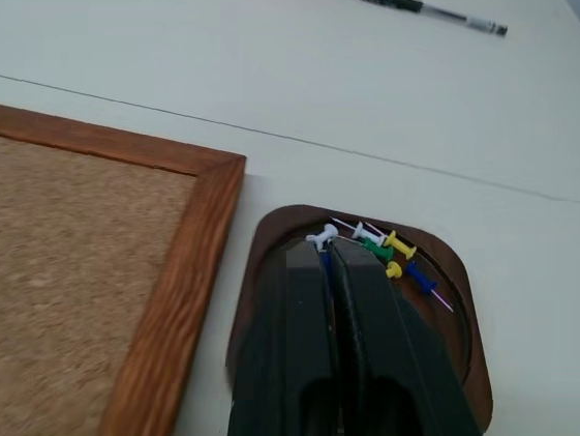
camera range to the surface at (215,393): 5.2in
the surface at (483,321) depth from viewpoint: 7.0in
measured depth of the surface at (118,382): 4.6in
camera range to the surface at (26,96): 8.2in
